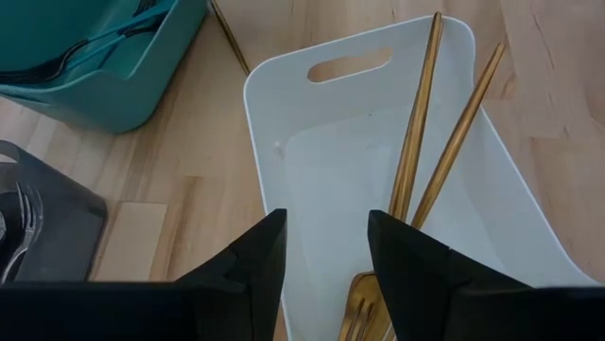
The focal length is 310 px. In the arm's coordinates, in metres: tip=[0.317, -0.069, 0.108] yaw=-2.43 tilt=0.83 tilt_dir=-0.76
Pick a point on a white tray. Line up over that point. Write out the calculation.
White tray: at (312, 170)
Going straight down, the gripper lands at: (336, 277)
Error right in the picture ~ -0.015 m
Error up in the picture ~ 0.079 m
Picture right, in the arm's axes = (cos(yaw), sin(yaw)) = (cos(-2.43), sin(-2.43)) = (-0.757, -0.653)
Picture up, in the arm's axes = (-sin(yaw), cos(yaw)) = (0.653, -0.757)
Move = error right * picture right + error up * picture up = -0.015 * (-0.757, -0.653) + 0.079 * (0.653, -0.757) = (0.063, -0.050) m
Target = tip + move = (0.317, -0.069) + (0.063, -0.050) = (0.380, -0.119) m
Length of the move = sqrt(0.063**2 + (-0.050)**2) = 0.080 m
Lined up to begin with (within 0.02 m)? 0.080 >= 0.02, so no
